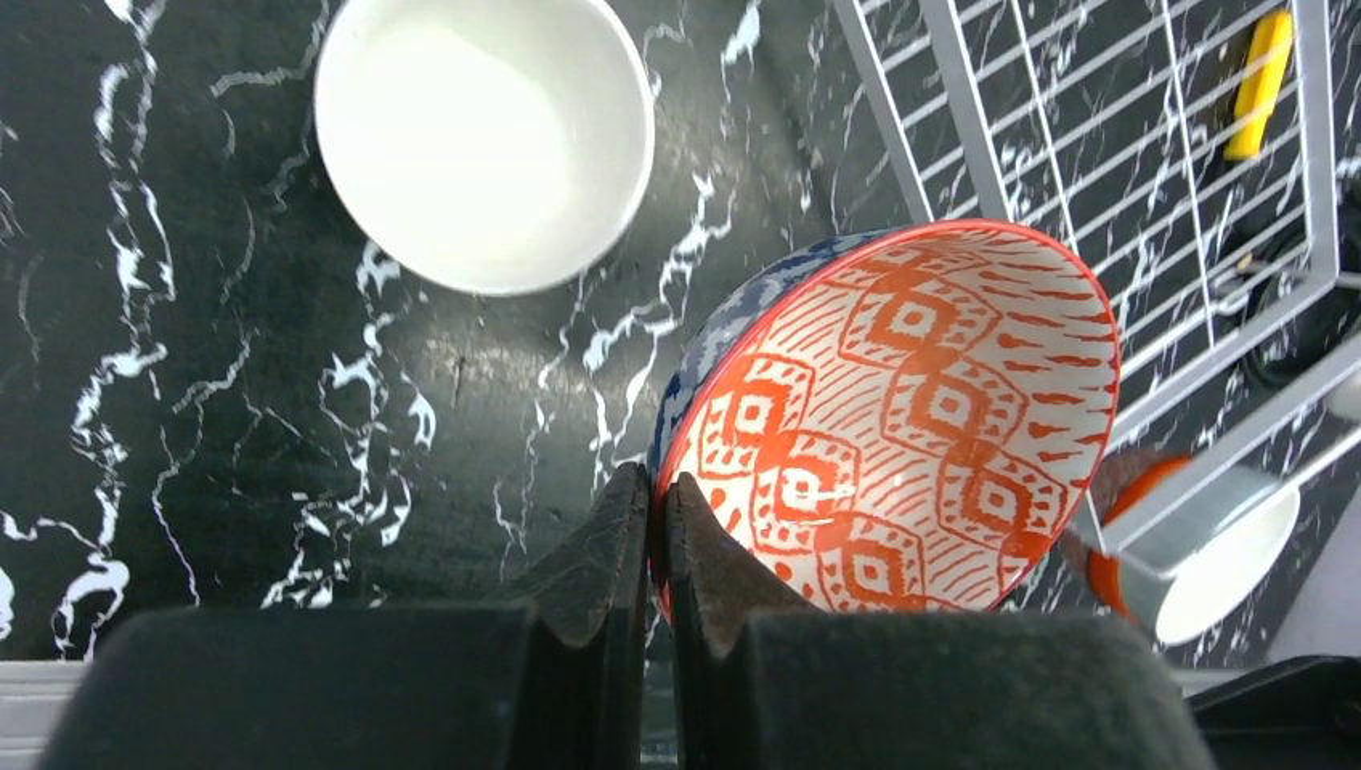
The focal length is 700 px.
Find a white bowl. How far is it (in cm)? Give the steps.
Location: (483, 95)
Opposite edges: (320, 147), (652, 147)
Size in pixels = 652 − 320 = 332 px
Real size ≈ 11.1 cm
Depth = focal length × real size / size in pixels = 700 × 11.1 / 332 = 23.4 cm
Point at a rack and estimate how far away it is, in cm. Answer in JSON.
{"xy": [1178, 279], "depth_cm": 46.8}
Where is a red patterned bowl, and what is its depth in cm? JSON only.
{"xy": [894, 432], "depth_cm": 18.8}
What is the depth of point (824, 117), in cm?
34.5
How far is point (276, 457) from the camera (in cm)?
30.8
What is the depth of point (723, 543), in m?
0.097
